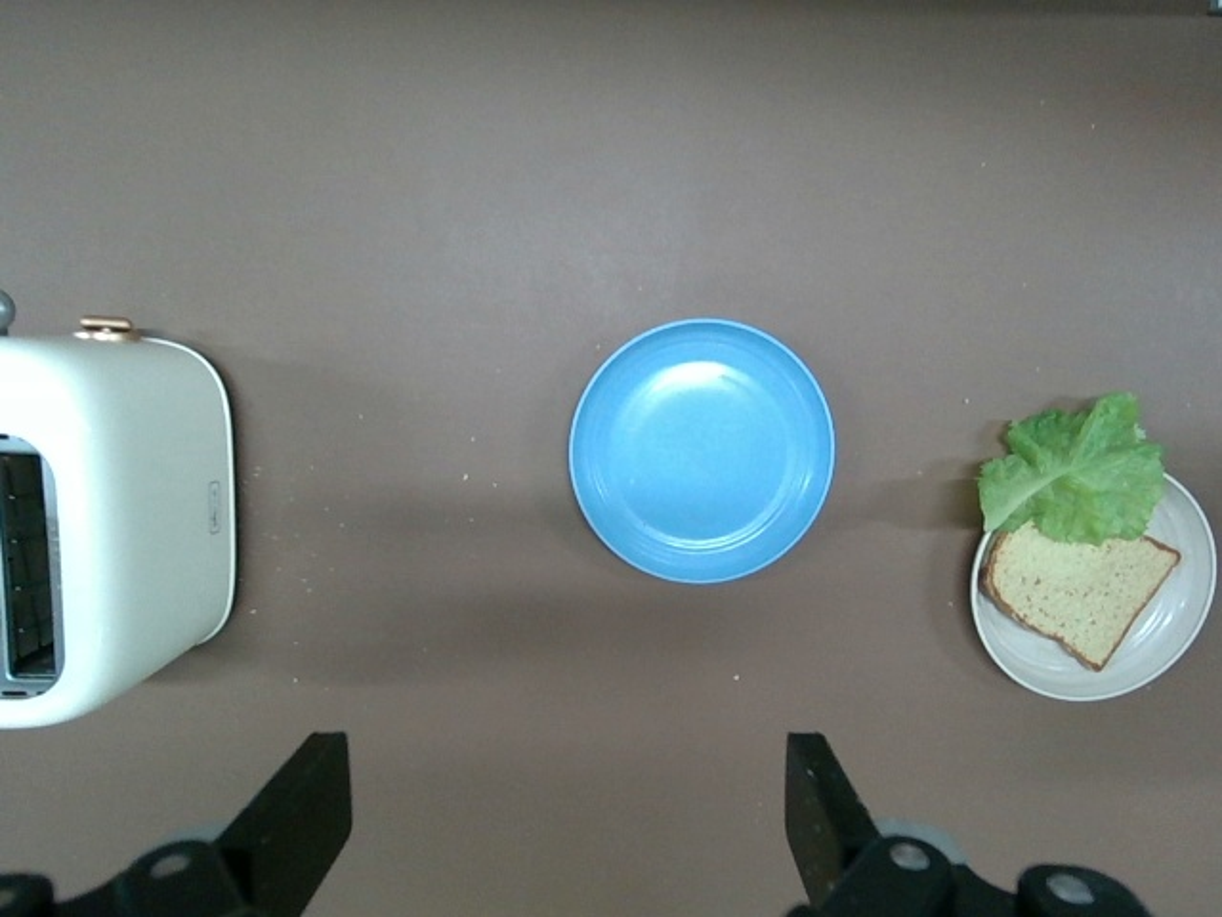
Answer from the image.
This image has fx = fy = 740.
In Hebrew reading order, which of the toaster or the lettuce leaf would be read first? the lettuce leaf
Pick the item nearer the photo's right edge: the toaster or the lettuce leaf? the lettuce leaf
